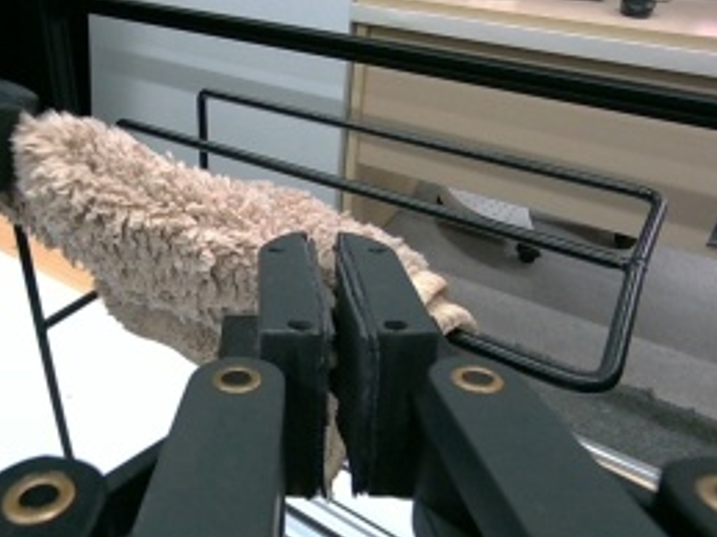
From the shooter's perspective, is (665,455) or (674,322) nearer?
(665,455)

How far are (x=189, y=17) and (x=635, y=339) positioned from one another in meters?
1.307

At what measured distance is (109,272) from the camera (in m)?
0.144

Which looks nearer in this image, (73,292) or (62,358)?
(62,358)

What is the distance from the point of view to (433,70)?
3.350 feet

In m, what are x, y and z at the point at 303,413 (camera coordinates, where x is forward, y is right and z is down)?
(0.077, -0.007, 0.018)

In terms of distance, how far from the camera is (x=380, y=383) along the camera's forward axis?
0.079 m

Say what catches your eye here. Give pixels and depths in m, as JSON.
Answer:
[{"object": "cloth", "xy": [156, 236], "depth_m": 0.137}]

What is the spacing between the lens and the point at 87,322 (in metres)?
0.516

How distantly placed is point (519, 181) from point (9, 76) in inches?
52.53

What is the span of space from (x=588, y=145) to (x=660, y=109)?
42.6cm

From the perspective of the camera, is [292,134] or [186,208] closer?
[186,208]

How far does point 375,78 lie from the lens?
1.457m

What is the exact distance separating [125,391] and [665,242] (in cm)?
122.2

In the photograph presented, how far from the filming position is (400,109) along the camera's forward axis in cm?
146.7

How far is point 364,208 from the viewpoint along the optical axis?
172.7 cm

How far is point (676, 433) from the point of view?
1356mm

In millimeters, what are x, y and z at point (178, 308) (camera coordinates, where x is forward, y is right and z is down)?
(146, -45, 10)
